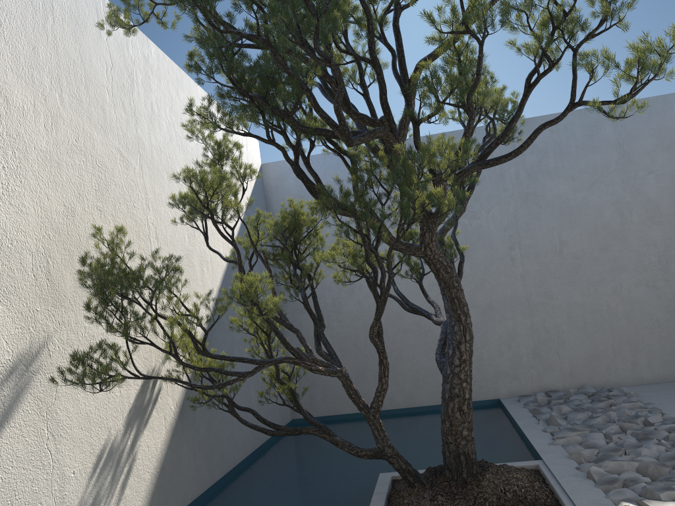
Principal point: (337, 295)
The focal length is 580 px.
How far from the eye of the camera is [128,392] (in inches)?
119

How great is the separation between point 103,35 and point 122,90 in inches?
11.7

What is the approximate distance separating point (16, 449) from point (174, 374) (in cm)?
140

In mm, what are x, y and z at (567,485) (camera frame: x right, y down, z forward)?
(1192, 987, 3017)

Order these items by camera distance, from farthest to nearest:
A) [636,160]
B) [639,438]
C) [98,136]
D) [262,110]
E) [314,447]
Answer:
1. [636,160]
2. [314,447]
3. [639,438]
4. [98,136]
5. [262,110]

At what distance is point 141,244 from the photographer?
133 inches

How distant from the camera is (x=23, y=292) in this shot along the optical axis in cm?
235

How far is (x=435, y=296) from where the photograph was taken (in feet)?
19.6

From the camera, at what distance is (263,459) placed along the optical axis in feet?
15.4

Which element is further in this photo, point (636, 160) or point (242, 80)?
point (636, 160)

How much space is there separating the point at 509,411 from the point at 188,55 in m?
3.98

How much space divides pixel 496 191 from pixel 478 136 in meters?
0.59

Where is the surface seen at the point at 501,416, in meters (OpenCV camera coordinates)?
(1.46, 1.08, 5.20)

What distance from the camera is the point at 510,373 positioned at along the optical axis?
19.1 feet

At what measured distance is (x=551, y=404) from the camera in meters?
5.03

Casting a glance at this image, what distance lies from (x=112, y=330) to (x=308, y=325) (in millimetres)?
3929

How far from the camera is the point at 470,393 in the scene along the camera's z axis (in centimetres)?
297

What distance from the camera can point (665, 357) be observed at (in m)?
5.60

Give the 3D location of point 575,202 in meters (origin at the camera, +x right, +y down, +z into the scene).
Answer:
(2.35, -0.91, 5.75)

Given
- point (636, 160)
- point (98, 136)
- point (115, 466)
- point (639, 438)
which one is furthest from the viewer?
point (636, 160)

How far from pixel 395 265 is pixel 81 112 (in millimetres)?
2037

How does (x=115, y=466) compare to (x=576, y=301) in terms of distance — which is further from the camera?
(x=576, y=301)

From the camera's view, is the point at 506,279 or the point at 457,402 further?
the point at 506,279
